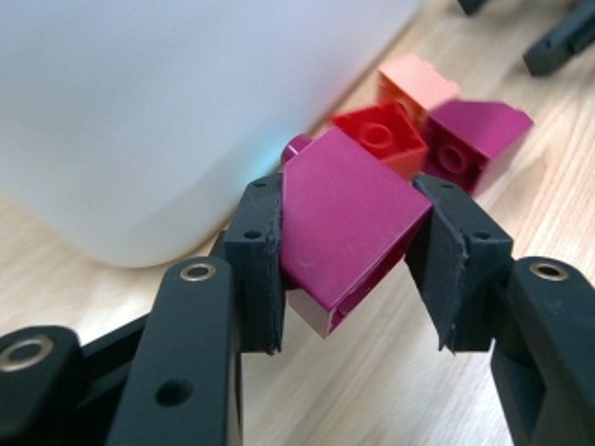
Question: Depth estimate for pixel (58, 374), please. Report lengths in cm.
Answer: 5.6

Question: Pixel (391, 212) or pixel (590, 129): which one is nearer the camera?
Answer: pixel (391, 212)

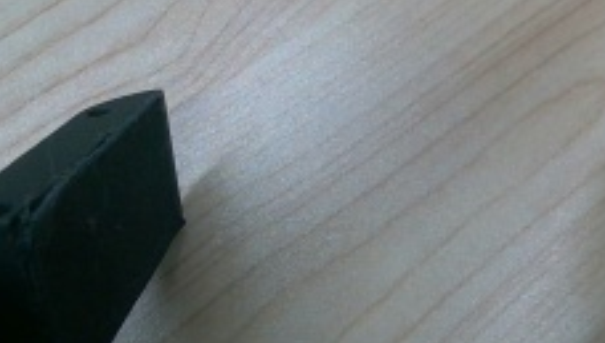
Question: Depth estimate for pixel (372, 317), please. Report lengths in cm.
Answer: 9.3

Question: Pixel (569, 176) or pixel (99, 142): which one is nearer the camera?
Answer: pixel (99, 142)

